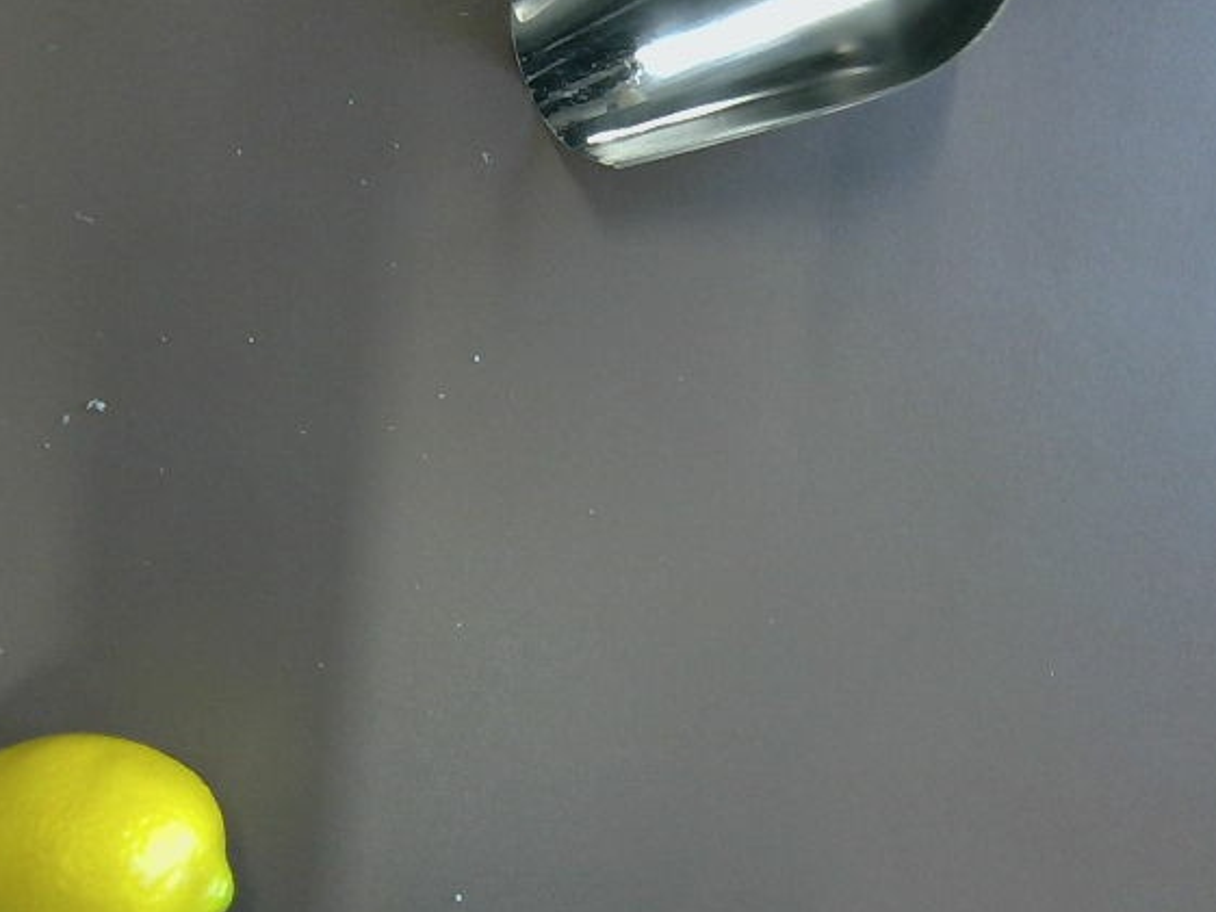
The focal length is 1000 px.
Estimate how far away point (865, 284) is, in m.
0.321
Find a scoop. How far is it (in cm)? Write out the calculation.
Position in the image: (692, 14)
Opposite edges: (512, 22), (989, 22)
Apparent span = 989 − 512 = 477 px
Actual span ≈ 13.5 cm
Depth = focal length × actual span ÷ apparent span = 1000 × 13.5 ÷ 477 = 28.3 cm
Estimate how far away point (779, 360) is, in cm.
32.3
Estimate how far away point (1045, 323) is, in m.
0.325
